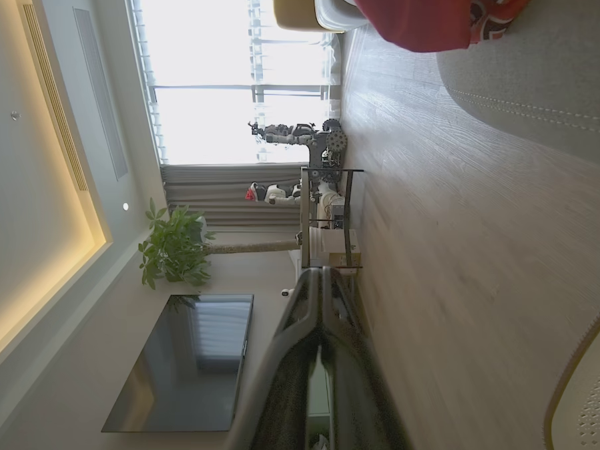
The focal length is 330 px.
please estimate depth for the plant near [176, 249]
A rough figure will do. Tell me briefly.
Answer: 375 cm or so.
Determine the distance from the plant near [176, 249] to the clothing near [426, 14]. A rough figure will do. Tell me briefly.
Answer: Roughly 382 cm in a straight line.
Range to the surface at [57, 272]? A rough figure will do. Tell me briefly.
Answer: It's 318 cm away.
Determine whether the clothing near [426, 14] is positioned farther from the camera than the surface at [4, 262]. Yes or no?
Answer: No
Is the dark screen near [186, 362] in excess of 130 cm from the lens? Yes or no?
Answer: Yes
i need the depth for the surface at [169, 1]
A rough figure will do. Tell me briefly.
Answer: About 356 cm from the camera.
Tell me the distance from the viewpoint to the surface at [69, 305]. A rough figure will do. Tell me briefly.
Answer: 306 cm, roughly.
Give the depth of the surface at [535, 211] relative to the camera. A rough figure will do. Tell me briefly.
Answer: 67 cm or so.
